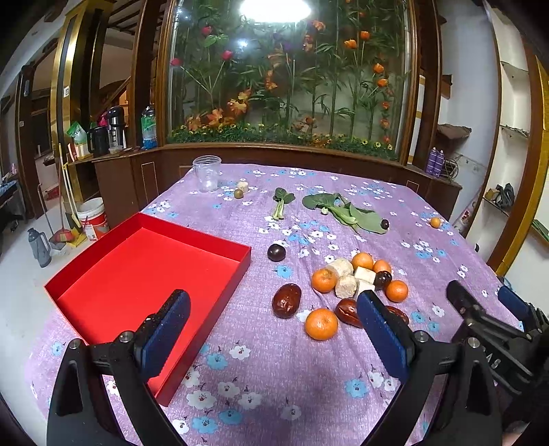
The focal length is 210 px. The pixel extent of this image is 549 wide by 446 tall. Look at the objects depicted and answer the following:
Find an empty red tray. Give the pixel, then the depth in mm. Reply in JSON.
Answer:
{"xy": [103, 292], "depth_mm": 216}

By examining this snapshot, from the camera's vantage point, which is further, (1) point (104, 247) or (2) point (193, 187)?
(2) point (193, 187)

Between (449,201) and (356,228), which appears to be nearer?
(356,228)

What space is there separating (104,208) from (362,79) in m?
2.253

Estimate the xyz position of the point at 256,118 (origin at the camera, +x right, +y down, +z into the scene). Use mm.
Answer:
(-119, -767, 1290)

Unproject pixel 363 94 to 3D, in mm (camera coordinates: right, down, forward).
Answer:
(642, -975, 1178)

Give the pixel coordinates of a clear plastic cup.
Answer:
(207,173)

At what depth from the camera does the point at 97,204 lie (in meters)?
1.377

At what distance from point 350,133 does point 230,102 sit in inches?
33.99

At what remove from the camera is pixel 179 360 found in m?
0.148

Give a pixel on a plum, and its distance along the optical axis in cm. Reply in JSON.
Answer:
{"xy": [385, 224], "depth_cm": 43.9}

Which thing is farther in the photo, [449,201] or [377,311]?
[449,201]

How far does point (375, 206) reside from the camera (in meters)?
0.554

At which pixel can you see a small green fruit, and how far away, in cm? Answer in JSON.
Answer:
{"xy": [238, 193], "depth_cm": 51.0}

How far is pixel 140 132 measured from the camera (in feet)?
4.033

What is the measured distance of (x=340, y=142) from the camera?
53.23 inches

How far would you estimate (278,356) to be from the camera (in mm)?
195

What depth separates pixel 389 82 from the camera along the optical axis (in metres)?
1.089

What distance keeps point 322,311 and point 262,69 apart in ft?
4.716

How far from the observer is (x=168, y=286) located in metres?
0.254

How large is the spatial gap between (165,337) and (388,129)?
68.09 inches
